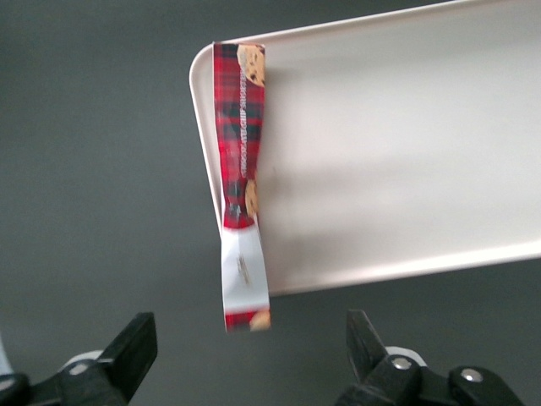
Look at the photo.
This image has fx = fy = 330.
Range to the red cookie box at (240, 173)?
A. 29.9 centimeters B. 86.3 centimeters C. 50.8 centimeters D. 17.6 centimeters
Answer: A
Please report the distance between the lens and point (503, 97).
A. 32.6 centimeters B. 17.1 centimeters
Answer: A
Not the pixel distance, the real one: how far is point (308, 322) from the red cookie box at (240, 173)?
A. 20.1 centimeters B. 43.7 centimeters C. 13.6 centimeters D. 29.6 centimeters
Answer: A
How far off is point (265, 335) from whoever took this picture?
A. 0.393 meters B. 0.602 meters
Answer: A
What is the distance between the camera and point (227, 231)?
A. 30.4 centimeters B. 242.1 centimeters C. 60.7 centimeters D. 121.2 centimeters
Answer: A
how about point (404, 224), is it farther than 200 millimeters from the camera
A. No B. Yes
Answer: B
